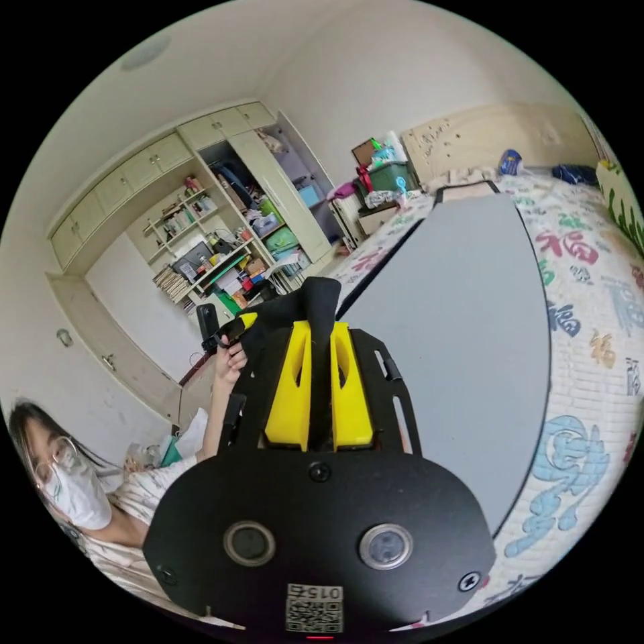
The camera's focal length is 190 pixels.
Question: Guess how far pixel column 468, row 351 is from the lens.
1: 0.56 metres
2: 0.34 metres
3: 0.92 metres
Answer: 2

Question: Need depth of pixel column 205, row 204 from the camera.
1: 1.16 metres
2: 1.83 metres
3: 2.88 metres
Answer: 3

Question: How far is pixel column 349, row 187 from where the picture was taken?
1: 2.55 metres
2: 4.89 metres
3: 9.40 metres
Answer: 1

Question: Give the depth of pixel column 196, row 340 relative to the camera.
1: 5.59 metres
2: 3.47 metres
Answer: 2

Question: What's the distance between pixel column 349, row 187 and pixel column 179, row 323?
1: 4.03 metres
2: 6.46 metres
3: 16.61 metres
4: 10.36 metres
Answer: 1

